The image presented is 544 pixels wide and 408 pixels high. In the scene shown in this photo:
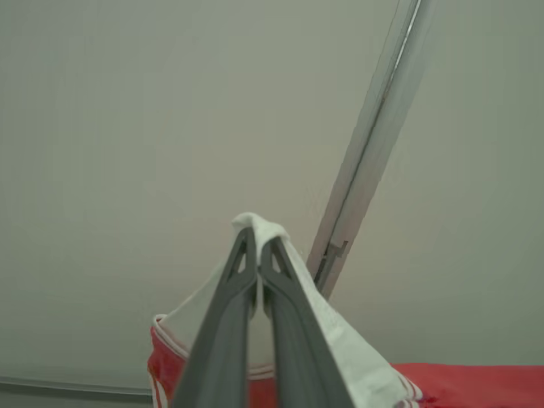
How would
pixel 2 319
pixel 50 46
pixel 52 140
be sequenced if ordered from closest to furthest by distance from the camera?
pixel 50 46
pixel 52 140
pixel 2 319

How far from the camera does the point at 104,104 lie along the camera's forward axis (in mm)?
380

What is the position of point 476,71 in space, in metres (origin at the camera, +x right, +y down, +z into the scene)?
(0.336, -0.218, 0.456)

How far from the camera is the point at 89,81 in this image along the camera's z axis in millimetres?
368

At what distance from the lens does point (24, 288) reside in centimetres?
43.7

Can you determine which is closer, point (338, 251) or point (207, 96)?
point (207, 96)

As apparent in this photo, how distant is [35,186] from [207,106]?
28.2 centimetres

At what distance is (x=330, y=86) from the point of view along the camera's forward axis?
0.435 metres

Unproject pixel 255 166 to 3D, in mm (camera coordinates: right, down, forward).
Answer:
(-25, -61, 453)

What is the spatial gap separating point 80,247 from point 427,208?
615 mm

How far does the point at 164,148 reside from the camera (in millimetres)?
415

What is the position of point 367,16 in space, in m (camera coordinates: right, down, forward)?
(0.139, -0.272, 0.407)

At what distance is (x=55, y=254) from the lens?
430 millimetres

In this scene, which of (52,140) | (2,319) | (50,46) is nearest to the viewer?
(50,46)

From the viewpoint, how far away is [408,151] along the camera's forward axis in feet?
1.581

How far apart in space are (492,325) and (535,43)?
24.67 inches

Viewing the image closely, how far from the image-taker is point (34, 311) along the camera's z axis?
0.453m

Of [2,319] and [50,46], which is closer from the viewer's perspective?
[50,46]

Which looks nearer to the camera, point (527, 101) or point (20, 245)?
point (20, 245)

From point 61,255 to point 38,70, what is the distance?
0.903ft

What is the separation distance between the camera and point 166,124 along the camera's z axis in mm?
406

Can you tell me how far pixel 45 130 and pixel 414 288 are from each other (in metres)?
0.715

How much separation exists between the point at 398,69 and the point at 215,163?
0.320 metres
